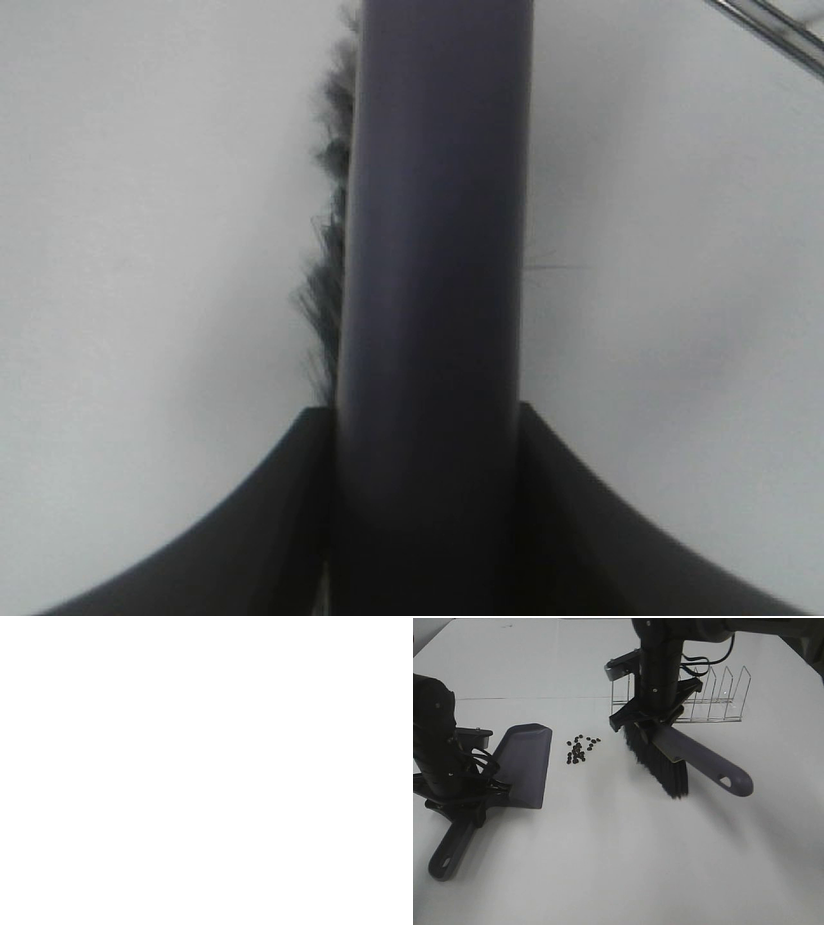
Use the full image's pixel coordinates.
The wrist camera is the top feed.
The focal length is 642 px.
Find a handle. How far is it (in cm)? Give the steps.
Location: (432, 256)
Edges: (344, 305), (519, 310)
Size in pixels = sqrt((519 - 344)^2 + (310 - 305)^2) = 175 px
Real size ≈ 3.0 cm
Depth = focal length * real size / size in pixels = 642 * 3.0 / 175 = 11.0 cm
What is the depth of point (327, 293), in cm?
18.6
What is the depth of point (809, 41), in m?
0.203
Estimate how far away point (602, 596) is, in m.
0.064
